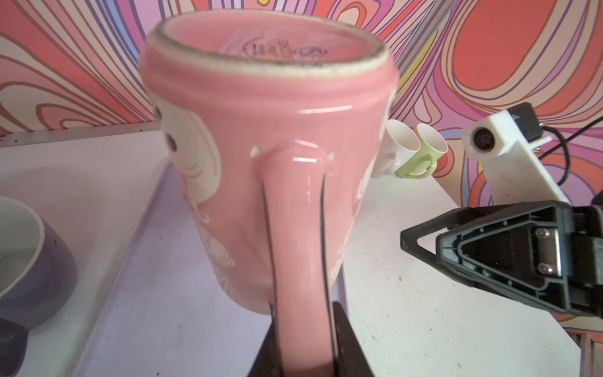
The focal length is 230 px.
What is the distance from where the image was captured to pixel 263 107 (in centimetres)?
4.9

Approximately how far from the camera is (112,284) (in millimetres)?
241

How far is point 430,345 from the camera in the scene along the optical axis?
1.085ft

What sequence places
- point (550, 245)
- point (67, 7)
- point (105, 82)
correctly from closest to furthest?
point (550, 245) → point (67, 7) → point (105, 82)

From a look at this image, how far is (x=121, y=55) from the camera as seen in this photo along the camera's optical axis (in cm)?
30.8

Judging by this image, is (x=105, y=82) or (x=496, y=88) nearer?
(x=105, y=82)

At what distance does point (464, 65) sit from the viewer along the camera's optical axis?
541mm

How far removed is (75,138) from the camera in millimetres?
329

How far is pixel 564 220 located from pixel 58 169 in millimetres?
490

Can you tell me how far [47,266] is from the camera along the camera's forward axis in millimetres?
178

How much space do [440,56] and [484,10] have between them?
11.0 centimetres

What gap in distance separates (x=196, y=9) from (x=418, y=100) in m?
0.588

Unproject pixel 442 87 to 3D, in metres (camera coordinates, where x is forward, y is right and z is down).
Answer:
(0.588, 0.377, -0.252)

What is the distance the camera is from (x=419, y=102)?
2.115 feet

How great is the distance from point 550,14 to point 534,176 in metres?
0.494

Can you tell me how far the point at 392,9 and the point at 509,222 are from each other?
20.67 inches

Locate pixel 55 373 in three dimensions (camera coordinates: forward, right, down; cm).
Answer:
(19.7, -20.8, 14.6)

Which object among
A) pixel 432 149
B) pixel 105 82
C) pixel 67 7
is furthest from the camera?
pixel 432 149

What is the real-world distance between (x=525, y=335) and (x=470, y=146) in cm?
45.4

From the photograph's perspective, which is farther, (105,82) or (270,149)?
(105,82)

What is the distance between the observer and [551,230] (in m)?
0.140

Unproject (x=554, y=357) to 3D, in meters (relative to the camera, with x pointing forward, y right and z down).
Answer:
(0.408, 0.477, 0.299)

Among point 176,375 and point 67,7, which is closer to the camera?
point 176,375
